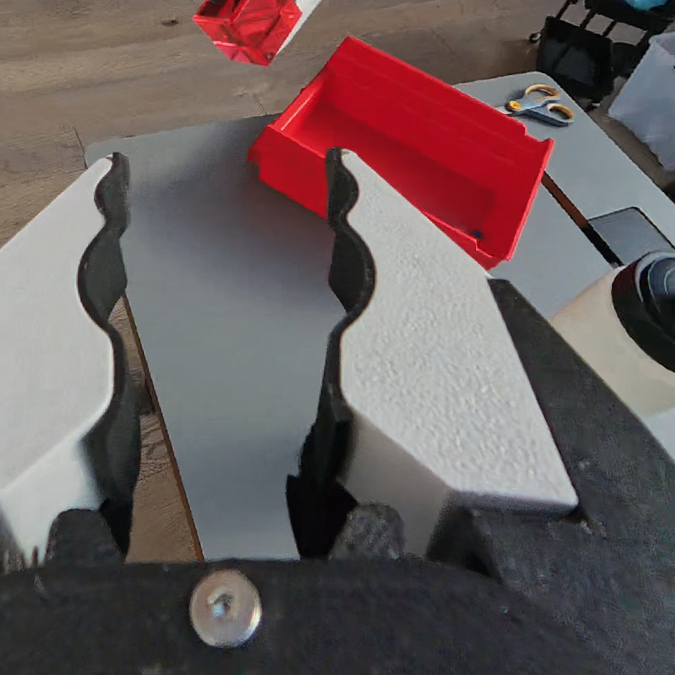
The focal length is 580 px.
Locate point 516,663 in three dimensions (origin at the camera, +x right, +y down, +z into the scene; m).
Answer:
(0.013, 0.025, 0.057)

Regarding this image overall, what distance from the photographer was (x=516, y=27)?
2.396 m

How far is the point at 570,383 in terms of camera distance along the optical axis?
3.35 inches

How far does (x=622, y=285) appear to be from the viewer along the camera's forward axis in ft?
1.092

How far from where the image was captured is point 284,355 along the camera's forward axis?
593 mm

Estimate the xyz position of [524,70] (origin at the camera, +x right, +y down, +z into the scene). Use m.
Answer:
(0.726, -1.070, 2.263)

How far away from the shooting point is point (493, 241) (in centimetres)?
67.9

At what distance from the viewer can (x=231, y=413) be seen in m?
0.552

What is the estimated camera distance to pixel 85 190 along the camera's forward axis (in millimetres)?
104

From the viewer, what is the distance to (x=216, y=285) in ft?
1.964

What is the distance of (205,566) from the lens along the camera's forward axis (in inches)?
2.28
